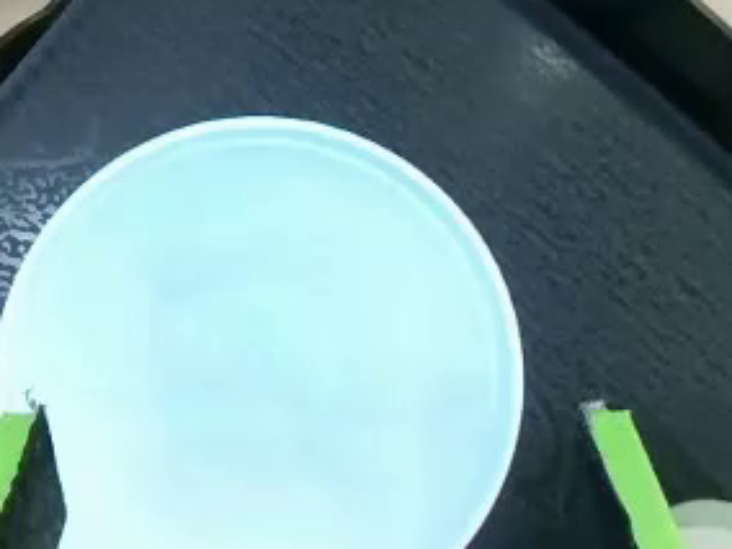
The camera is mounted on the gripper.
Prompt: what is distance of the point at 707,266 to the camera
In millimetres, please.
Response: 277 millimetres.

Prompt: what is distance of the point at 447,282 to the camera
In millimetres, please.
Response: 202 millimetres.

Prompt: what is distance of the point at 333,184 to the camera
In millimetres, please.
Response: 198 millimetres.

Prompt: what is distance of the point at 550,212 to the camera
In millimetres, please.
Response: 266 millimetres.

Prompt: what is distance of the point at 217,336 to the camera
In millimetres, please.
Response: 193 millimetres.

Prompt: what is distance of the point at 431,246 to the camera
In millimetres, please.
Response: 201 millimetres.

